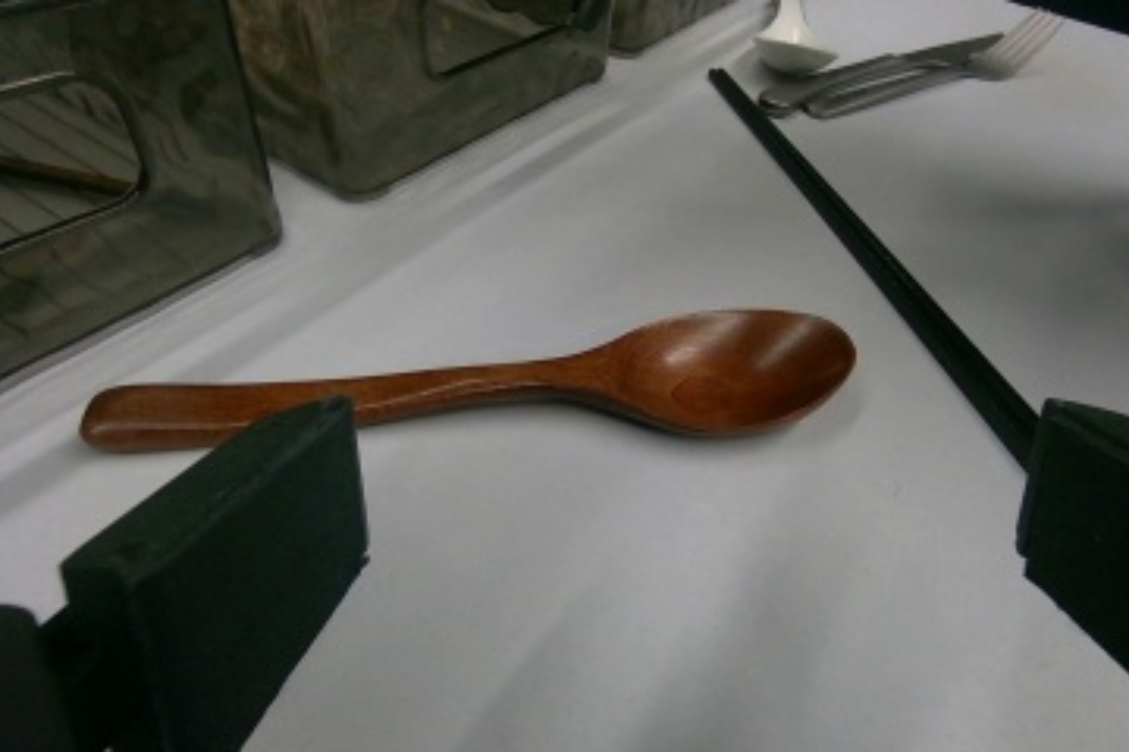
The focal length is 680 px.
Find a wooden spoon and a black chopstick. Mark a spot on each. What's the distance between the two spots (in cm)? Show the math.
Wooden spoon: at (484, 380), depth ≈ 16.8 cm
Black chopstick: at (876, 249), depth ≈ 24.4 cm
Difference in the image plane ≈ 13.3 cm
Depth difference = 24.4 − 16.8 = 7.6 cm
Total distance = √(difference in the image plane² + depth difference²) = √(13.3² + 7.6²) = 15.3 cm
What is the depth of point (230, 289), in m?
0.191
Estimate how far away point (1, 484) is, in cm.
14.4
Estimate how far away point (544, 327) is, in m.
0.198
